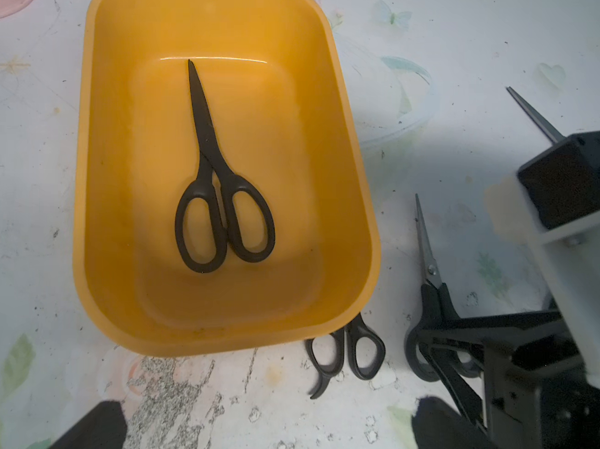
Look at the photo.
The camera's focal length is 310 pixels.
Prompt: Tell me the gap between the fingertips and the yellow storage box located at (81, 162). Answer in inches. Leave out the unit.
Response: 5.8

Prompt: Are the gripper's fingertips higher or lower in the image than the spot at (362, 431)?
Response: higher

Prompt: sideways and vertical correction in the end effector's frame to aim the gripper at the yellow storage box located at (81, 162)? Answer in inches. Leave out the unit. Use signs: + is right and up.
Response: (-4.0, 1.6)

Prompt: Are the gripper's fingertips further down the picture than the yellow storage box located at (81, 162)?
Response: yes

